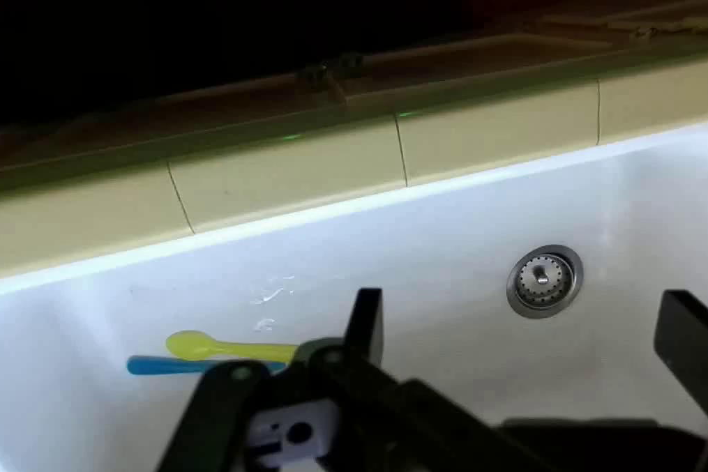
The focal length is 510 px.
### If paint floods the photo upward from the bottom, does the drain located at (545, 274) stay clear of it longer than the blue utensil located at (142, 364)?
Yes

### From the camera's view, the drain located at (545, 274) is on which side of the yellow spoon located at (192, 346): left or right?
Right

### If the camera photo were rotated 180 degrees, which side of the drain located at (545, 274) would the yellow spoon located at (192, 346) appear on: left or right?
Right

